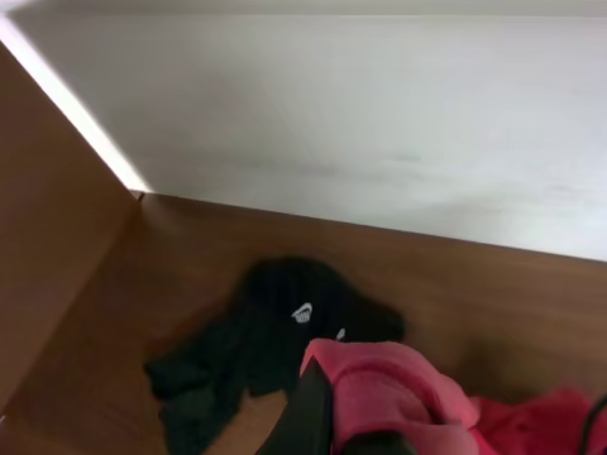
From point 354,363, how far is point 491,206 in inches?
20.55

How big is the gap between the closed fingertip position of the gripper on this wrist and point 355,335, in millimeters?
480

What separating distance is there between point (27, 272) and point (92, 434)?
253mm

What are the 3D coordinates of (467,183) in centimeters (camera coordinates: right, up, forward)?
(21.4, 5.7, 51.9)

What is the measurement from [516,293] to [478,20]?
377 millimetres

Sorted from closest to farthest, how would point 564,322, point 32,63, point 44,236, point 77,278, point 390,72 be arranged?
point 390,72
point 564,322
point 32,63
point 44,236
point 77,278

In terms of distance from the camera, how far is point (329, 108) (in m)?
0.494

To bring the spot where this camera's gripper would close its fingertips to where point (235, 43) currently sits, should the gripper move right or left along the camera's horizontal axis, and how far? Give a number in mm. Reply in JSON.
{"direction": "left", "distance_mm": 82}

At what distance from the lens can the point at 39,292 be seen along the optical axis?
66.4cm

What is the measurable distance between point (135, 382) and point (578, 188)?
2.125 feet

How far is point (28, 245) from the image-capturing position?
2.080 ft

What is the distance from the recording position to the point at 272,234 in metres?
0.710

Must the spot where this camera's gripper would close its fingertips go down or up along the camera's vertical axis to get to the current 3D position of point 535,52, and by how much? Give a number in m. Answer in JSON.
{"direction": "up", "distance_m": 0.193}

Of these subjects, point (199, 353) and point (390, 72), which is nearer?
point (390, 72)

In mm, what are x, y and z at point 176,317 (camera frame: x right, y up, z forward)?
(-196, -141, 659)

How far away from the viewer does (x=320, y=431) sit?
61 millimetres

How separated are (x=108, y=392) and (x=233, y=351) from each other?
0.197 meters

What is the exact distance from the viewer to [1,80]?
0.562 metres

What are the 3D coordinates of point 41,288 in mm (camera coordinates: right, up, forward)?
(-400, -94, 665)

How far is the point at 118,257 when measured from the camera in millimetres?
757

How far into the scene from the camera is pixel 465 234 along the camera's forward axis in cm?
61.3

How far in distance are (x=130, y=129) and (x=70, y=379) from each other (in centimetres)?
38.9

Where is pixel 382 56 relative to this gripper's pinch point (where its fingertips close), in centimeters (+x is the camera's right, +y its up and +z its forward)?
(7.3, 20.8, 31.6)

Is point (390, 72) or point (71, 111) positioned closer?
point (390, 72)

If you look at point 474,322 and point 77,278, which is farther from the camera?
point 77,278

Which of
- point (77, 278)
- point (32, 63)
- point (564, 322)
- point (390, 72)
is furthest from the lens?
point (77, 278)

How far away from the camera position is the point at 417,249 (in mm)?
632
